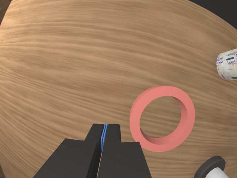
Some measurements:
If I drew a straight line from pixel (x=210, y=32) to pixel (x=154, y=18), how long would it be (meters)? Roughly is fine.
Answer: Roughly 0.12 m
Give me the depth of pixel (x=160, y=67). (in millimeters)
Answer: Roughly 172 mm
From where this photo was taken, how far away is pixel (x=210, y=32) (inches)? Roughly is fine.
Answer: Roughly 6 in
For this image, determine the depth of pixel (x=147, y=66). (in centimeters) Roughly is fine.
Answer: Roughly 17 cm
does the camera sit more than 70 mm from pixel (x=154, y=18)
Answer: Yes
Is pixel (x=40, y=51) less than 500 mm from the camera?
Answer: Yes
